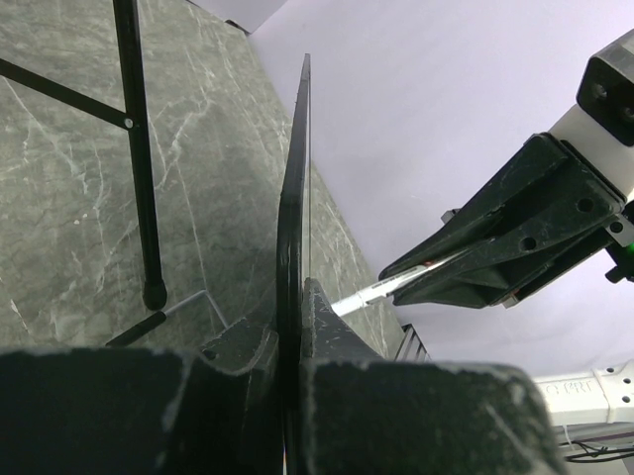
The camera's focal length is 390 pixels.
Distance from camera: which is greater, the spot at <407, 271> or the spot at <537, 329>? The spot at <537, 329>.
How far away from the viewer does the spot at <71, 243> sit? No need to be exact. Spell it out. Twelve inches.
Depth estimate for the spot at <525, 352>, please. No need to be exact. Spell it out. Twenty-nine inches.
In three-dimensional space, how far apart are the spot at <282, 341> and the spot at <525, 352>? No need to be exact. Spell it out. Thirty-one inches.
Which is closer to where the photo was taken from, the spot at <282, 341> or the spot at <621, 173>? The spot at <282, 341>.
the depth at the spot at <573, 45>? No need to be exact. Spell it out. Twenty-four inches.
